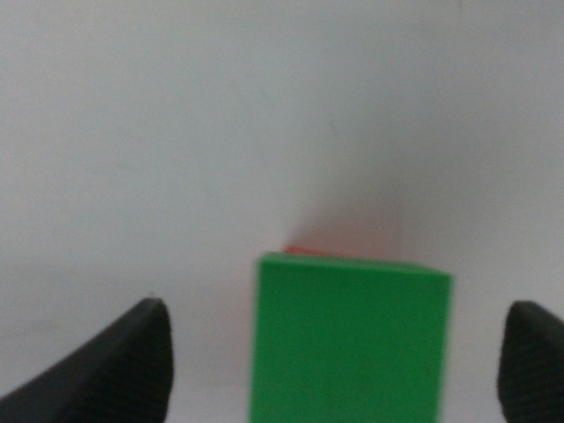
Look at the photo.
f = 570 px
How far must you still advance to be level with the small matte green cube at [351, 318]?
About 3.6 centimeters.
